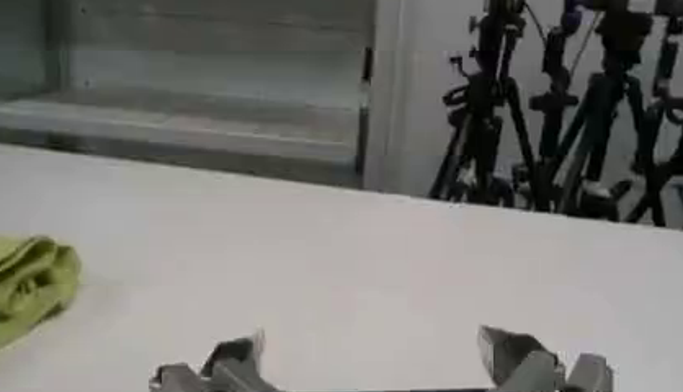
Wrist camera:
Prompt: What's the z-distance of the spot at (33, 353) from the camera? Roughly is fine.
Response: The depth is 0.32 metres.

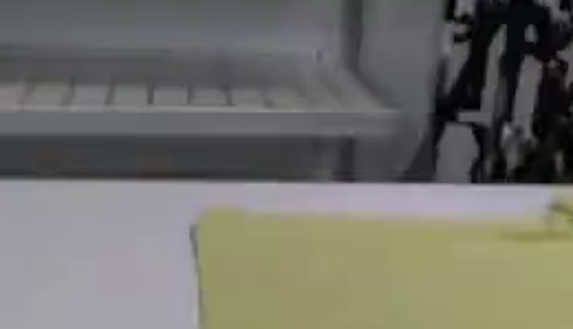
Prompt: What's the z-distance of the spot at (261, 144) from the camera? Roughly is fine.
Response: The depth is 1.38 metres.

